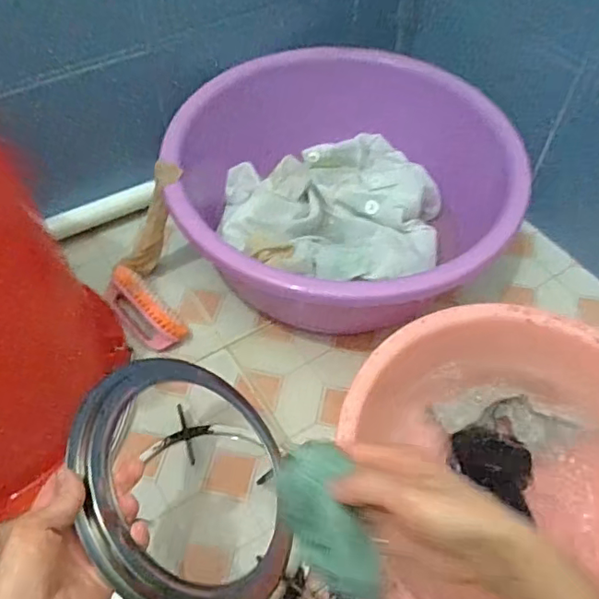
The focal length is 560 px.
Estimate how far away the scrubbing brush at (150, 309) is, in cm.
72.8
